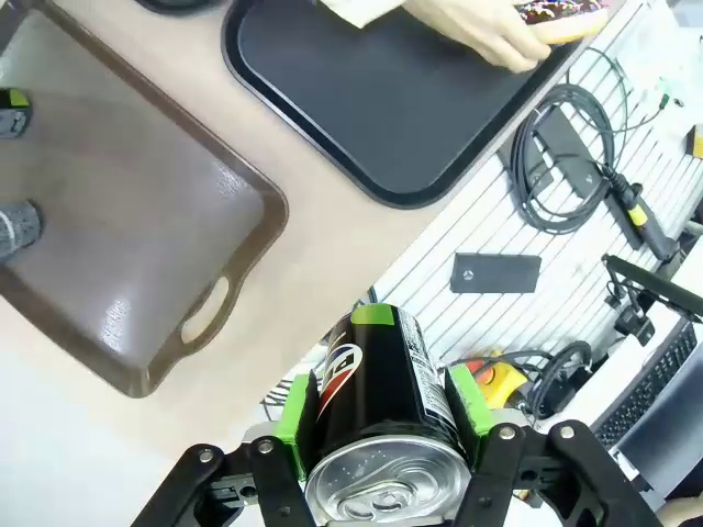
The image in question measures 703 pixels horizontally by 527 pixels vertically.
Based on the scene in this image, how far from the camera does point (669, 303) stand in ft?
1.376

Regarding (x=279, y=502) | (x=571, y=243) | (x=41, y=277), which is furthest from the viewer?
(x=571, y=243)

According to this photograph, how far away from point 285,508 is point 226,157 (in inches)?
12.45

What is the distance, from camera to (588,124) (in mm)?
542

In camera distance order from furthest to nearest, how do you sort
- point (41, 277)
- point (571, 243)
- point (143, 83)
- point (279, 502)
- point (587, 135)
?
point (571, 243) → point (587, 135) → point (41, 277) → point (143, 83) → point (279, 502)

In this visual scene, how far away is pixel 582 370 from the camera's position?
687 mm

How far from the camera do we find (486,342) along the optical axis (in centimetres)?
64.2

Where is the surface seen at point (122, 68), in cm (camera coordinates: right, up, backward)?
(-21.1, 18.4, -29.2)

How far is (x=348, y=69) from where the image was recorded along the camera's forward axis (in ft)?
1.080

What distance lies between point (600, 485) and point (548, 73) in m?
0.405

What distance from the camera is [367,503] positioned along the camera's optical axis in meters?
0.108

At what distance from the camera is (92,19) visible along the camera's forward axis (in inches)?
10.50

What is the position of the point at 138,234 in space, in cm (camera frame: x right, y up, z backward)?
(-20.6, 3.3, -34.7)

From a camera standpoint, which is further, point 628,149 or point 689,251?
point 689,251

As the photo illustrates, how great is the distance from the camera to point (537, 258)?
0.600 meters

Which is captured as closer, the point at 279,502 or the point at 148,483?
the point at 279,502

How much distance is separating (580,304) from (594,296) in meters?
0.040

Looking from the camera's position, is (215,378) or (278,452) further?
(215,378)

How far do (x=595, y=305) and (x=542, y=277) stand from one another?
174mm

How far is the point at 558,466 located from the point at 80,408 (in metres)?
0.530

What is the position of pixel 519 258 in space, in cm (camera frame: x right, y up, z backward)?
(26.4, 1.6, -59.2)

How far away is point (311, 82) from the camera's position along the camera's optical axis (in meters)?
0.328

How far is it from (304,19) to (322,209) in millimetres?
180
